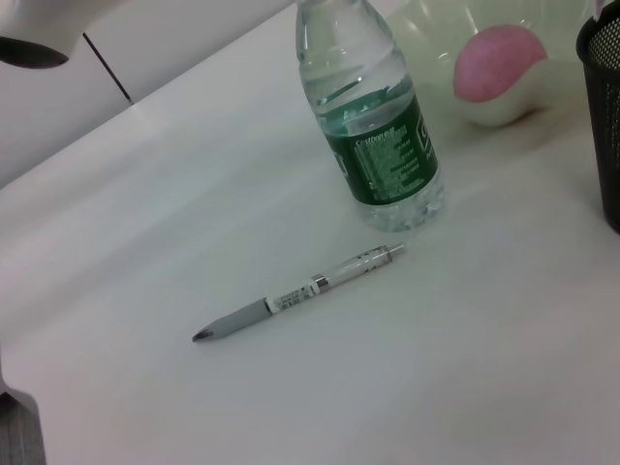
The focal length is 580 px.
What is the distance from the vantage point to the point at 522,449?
252 mm

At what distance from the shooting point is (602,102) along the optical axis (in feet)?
0.870

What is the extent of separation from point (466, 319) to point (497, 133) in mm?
169

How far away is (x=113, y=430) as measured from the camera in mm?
356

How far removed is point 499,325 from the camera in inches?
11.94

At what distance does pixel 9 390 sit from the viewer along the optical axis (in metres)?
0.440

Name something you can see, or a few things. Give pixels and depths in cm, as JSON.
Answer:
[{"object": "silver pen", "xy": [300, 291], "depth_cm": 37.0}, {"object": "green-labelled bottle", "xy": [373, 126], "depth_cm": 33.0}, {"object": "pink peach", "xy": [499, 57], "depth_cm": 39.5}, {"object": "pale fruit plate", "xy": [426, 24], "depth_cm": 51.9}]

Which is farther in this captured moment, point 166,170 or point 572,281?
point 166,170

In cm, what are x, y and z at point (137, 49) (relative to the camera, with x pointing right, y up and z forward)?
(-23.9, 24.6, 78.9)

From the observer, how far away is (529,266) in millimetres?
323

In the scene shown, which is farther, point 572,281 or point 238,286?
point 238,286

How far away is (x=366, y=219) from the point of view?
15.62 inches

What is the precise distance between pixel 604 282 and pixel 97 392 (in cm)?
31.2

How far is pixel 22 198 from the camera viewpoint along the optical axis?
69.8 centimetres

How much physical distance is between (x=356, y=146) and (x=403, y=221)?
0.066m

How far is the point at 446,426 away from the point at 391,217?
0.471ft

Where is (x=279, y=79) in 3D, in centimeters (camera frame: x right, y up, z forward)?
(-4.2, 17.3, 66.0)

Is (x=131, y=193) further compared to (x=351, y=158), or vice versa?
(x=131, y=193)
